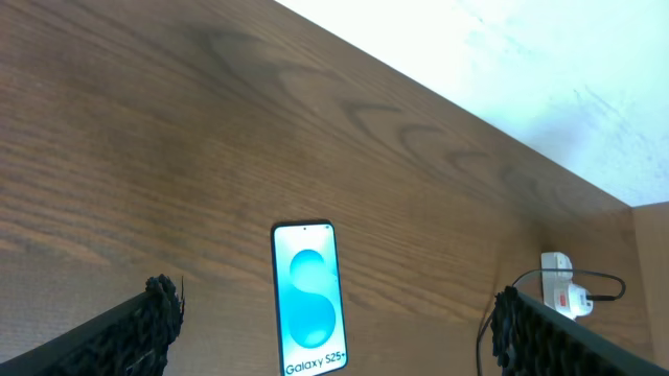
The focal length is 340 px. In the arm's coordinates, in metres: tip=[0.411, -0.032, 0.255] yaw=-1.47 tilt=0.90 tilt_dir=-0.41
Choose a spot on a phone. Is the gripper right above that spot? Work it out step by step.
Phone: at (307, 286)
Going straight down, the gripper lands at: (183, 296)
Error right in the picture ≈ 0.122 m
Error up in the picture ≈ 0.012 m
Picture right, in the arm's axes = (cos(yaw), sin(yaw)) = (cos(-1.47), sin(-1.47)) = (0.101, -0.995)
Picture up, in the arm's axes = (-sin(yaw), cos(yaw)) = (0.995, 0.101)
Move = error right * picture right + error up * picture up = 0.122 * (0.101, -0.995) + 0.012 * (0.995, 0.101) = (0.024, -0.120) m
New position = tip + move = (0.411, -0.032) + (0.024, -0.120) = (0.435, -0.152) m
Distance to move = sqrt(0.024^2 + (-0.120)^2) = 0.122 m
Lined up (within 0.02 m)? 0.122 >= 0.02, so no
